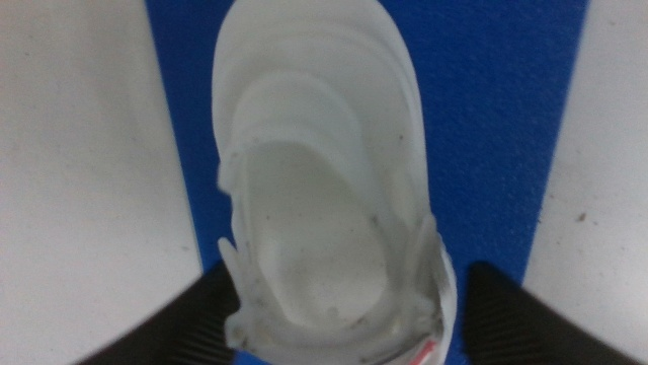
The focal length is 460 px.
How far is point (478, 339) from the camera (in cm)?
10.9
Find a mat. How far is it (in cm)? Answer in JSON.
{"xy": [486, 122], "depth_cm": 12.4}
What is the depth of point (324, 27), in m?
0.115
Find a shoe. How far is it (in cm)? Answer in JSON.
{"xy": [315, 204], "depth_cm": 12.8}
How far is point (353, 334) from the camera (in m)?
0.128
